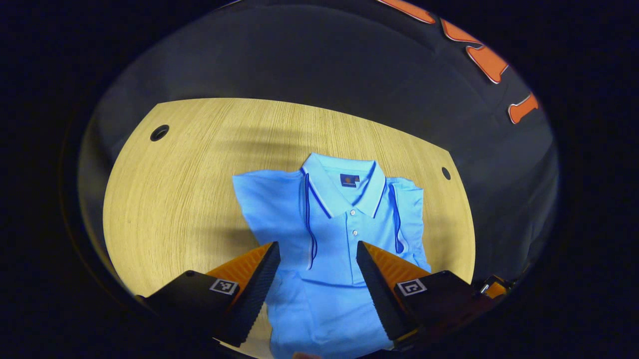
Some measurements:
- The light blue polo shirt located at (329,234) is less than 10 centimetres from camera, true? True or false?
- false
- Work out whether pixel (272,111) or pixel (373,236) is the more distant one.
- pixel (272,111)
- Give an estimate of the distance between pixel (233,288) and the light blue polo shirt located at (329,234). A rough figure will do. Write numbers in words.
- nineteen centimetres
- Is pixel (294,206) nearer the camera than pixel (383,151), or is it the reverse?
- pixel (294,206)
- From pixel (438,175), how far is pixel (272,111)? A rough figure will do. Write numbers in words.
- fifty-four centimetres
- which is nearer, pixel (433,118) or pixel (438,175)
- pixel (433,118)
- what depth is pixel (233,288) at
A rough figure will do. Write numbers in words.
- six centimetres
